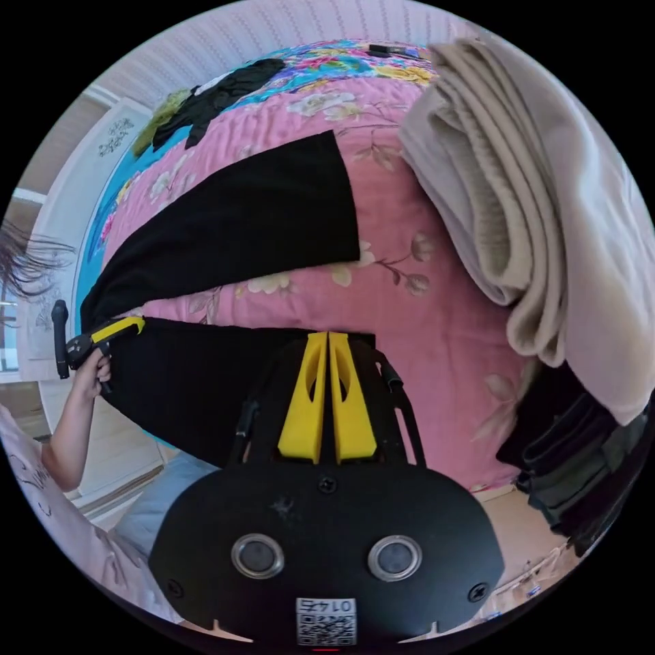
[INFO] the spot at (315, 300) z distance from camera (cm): 25
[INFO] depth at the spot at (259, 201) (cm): 27
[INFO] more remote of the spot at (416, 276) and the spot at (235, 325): spot at (235, 325)
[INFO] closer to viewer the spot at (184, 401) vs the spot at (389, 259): spot at (389, 259)
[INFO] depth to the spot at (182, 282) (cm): 30
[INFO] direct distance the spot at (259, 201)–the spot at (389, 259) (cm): 24
